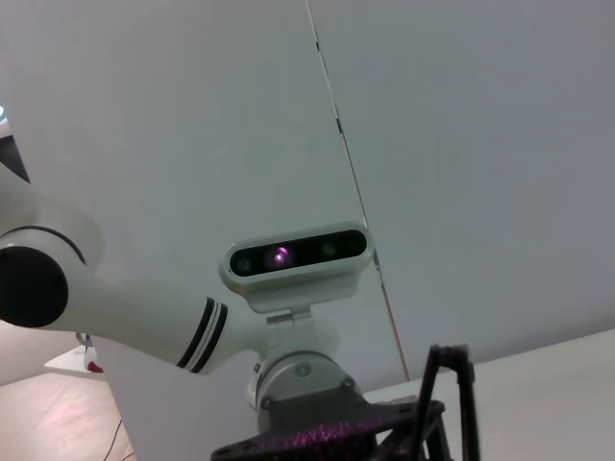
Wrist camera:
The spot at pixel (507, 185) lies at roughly 30.2 inches from the camera.
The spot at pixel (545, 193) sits 30.4 inches from the camera.
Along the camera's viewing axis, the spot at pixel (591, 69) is 29.1 inches out.
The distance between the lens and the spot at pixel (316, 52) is 28.2 inches.
